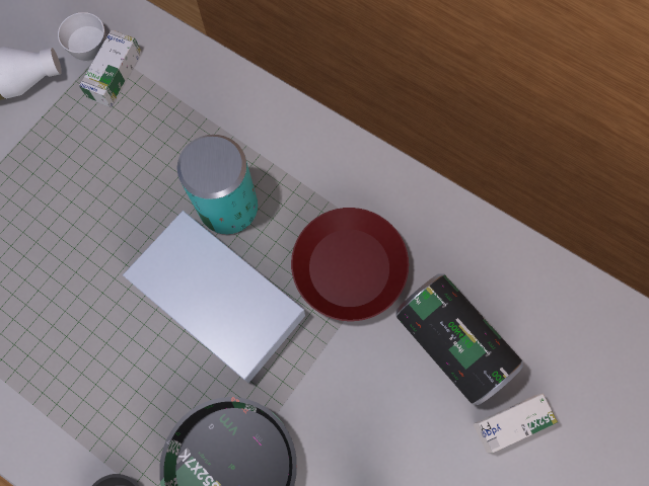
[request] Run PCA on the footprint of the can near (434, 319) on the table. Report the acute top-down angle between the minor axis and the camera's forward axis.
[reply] approximately 50°
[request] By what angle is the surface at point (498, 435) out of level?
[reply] approximately 0°
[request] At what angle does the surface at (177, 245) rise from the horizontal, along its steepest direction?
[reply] approximately 0°
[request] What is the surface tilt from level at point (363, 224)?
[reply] approximately 48°
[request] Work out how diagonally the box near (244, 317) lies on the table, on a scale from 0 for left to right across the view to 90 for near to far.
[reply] approximately 39°
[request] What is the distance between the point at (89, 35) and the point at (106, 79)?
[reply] approximately 3.4 in
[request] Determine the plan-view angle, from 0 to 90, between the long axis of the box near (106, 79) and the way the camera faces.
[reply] approximately 23°
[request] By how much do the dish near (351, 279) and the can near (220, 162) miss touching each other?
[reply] approximately 2.2 in
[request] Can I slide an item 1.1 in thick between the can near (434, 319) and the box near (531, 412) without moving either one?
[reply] no
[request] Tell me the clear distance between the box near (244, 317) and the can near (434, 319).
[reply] approximately 3.7 in
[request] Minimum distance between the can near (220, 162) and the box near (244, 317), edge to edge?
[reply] approximately 0.3 in
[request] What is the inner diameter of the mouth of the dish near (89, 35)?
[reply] approximately 2.0 in
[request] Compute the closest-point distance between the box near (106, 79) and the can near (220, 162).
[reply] approximately 6.0 in
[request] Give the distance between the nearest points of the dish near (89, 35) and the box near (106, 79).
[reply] approximately 0.3 in
